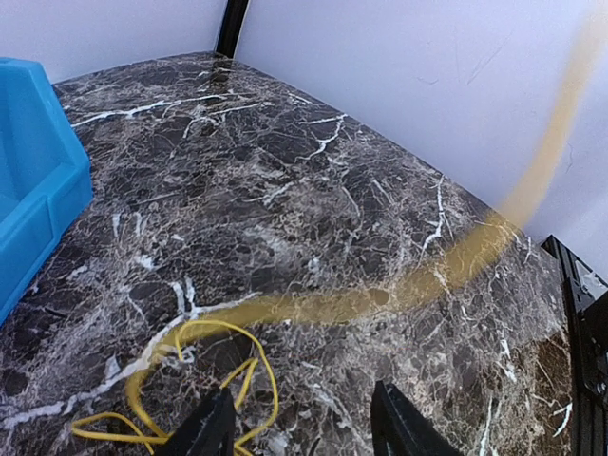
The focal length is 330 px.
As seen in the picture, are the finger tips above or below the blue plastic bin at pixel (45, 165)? below
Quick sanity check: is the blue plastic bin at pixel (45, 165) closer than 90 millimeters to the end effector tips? no
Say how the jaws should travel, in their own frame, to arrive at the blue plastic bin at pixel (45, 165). left by 160 millimeters; up by 59 millimeters; forward by 99 millimeters
